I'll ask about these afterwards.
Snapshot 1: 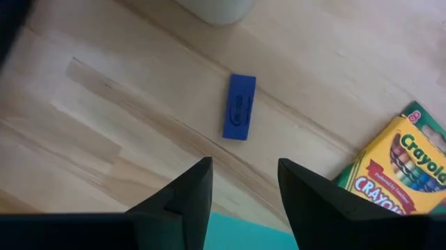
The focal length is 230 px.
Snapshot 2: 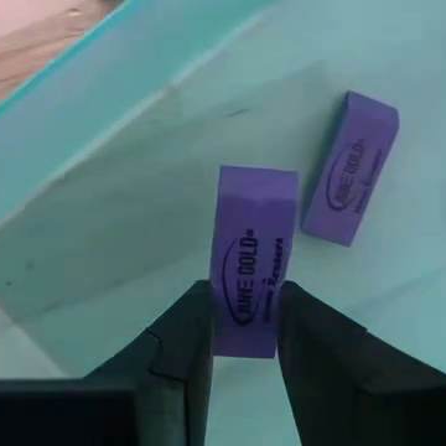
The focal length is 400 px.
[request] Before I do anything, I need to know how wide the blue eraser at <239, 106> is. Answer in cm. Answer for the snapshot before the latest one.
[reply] 2.0 cm.
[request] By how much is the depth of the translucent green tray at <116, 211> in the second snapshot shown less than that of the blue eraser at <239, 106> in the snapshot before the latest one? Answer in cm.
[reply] 4.0 cm.
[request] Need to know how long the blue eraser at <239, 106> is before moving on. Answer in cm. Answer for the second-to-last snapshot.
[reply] 5.0 cm.
